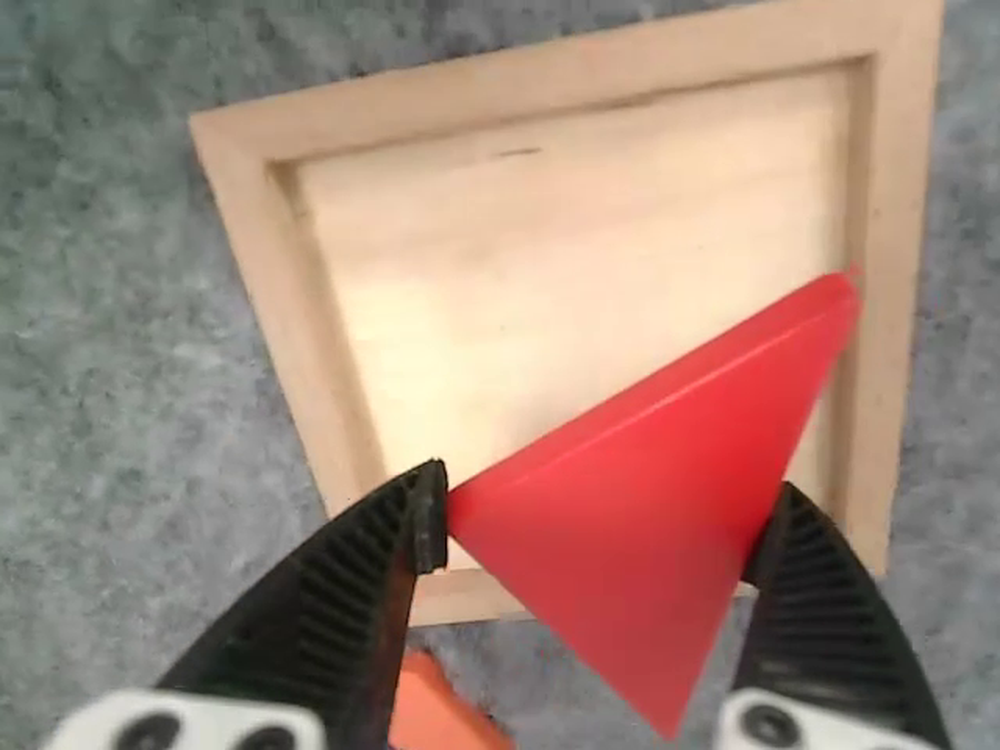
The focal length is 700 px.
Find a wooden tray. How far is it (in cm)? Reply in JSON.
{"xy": [485, 241], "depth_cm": 13.5}
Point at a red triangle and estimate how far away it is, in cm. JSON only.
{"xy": [619, 524], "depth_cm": 11.0}
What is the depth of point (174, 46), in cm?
12.2
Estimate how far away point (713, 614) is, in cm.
12.5
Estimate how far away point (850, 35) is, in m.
0.112
